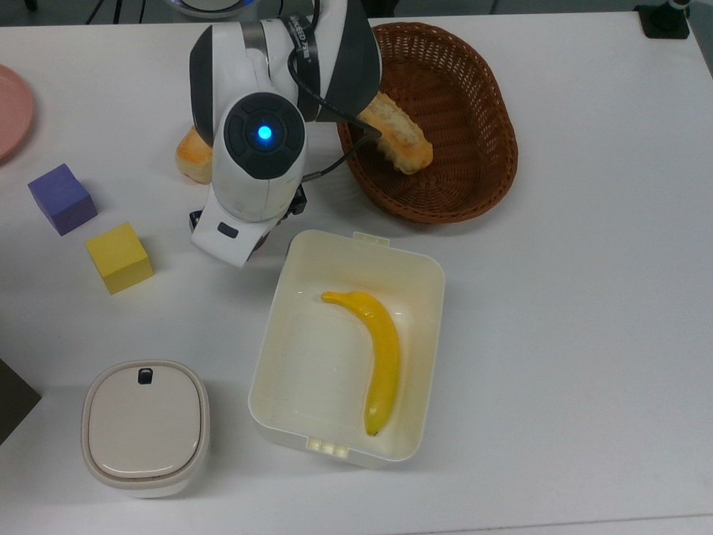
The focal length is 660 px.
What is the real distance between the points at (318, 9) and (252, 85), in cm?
14.2
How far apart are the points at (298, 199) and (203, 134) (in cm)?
20.4
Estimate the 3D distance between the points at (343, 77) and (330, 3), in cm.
7.5
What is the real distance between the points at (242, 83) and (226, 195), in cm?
10.4
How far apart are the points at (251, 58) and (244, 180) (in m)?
0.112
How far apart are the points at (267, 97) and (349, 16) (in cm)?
13.0
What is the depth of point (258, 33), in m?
0.595
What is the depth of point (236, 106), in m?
0.547
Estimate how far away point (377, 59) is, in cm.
61.1
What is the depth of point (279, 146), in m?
0.548
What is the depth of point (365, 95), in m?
0.619
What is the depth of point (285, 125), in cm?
54.8
